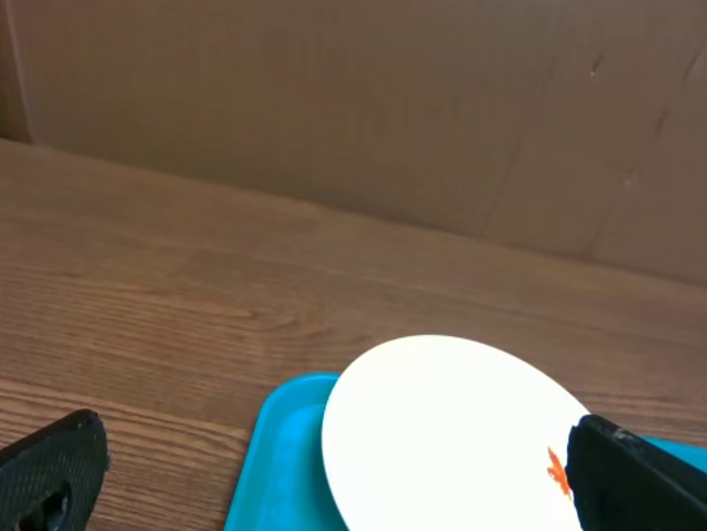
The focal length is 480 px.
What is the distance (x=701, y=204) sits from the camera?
593 millimetres

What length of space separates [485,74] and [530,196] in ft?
0.534

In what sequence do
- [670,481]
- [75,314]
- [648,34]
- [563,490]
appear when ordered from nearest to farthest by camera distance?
1. [670,481]
2. [563,490]
3. [75,314]
4. [648,34]

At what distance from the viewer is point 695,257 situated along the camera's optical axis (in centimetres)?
63.3

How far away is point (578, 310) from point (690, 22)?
311 mm

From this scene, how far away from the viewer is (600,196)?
1.952ft

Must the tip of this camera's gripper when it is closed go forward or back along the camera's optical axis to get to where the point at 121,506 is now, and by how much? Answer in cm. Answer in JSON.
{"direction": "forward", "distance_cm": 14.1}

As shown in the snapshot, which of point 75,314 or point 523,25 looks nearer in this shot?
point 75,314

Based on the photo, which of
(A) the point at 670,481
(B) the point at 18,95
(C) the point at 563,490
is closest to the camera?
(A) the point at 670,481

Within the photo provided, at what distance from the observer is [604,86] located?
0.526m

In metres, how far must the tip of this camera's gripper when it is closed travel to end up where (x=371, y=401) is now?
0.212

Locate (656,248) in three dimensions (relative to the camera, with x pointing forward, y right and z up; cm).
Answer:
(62.9, 39.3, 2.2)

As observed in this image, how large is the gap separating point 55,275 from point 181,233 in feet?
0.415

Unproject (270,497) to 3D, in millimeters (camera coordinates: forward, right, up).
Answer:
(254, -45, -125)

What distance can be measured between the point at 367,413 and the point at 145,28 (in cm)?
51.6

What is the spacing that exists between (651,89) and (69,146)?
730 millimetres

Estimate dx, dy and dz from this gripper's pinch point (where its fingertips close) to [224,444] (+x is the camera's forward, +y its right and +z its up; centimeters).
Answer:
(18.6, -7.3, -7.2)

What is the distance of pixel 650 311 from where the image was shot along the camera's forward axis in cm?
54.7

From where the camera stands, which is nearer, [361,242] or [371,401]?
[371,401]

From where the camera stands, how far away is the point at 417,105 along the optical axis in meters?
0.554

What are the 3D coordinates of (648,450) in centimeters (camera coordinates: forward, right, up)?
(7.7, 4.7, -3.0)

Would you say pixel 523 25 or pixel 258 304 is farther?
pixel 523 25

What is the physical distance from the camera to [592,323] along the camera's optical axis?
49.7cm

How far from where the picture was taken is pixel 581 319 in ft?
1.645

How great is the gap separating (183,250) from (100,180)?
0.177m

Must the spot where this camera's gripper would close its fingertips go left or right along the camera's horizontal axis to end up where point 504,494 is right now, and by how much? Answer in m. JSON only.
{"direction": "right", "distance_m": 0.092}

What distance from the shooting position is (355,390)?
11.59 inches
